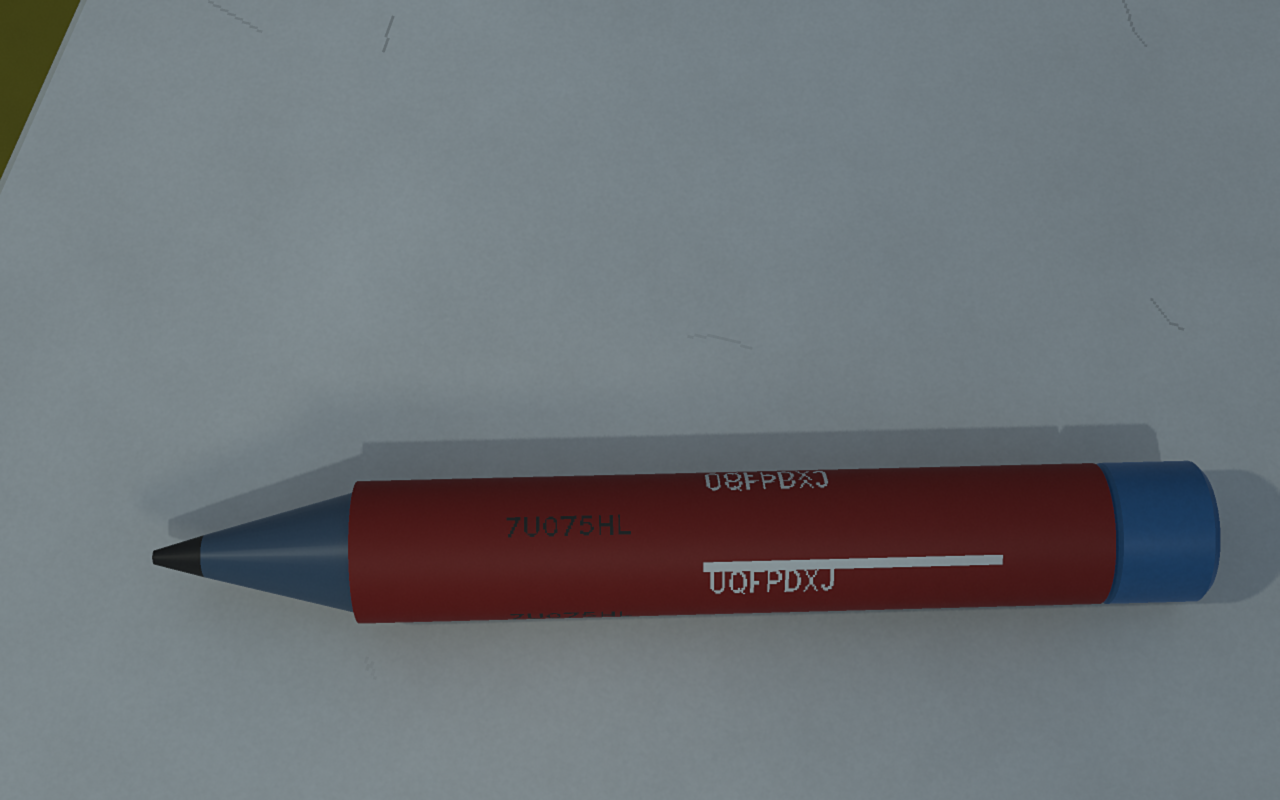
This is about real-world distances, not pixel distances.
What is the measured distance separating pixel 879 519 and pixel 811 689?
0.026m

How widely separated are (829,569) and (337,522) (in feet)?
0.204

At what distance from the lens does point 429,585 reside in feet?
0.699

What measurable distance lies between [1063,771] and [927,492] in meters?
0.041

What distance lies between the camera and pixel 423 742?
0.221m

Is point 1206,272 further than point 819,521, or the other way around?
point 1206,272

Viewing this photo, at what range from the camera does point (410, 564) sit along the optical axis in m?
0.212

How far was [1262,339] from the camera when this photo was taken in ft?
0.802

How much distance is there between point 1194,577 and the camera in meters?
0.216

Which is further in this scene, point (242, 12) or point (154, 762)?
point (242, 12)

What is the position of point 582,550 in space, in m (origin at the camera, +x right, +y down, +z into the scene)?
(-0.007, 0.019, 0.213)

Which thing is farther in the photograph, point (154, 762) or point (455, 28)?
point (455, 28)

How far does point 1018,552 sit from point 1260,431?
0.049 meters

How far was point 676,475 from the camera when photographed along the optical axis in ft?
0.723

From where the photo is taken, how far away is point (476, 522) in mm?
213

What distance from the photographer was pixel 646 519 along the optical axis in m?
0.214

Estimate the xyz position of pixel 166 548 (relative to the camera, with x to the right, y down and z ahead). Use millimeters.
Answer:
(-61, 19, 220)

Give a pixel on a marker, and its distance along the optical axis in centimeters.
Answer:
[732, 542], 21.3 centimeters
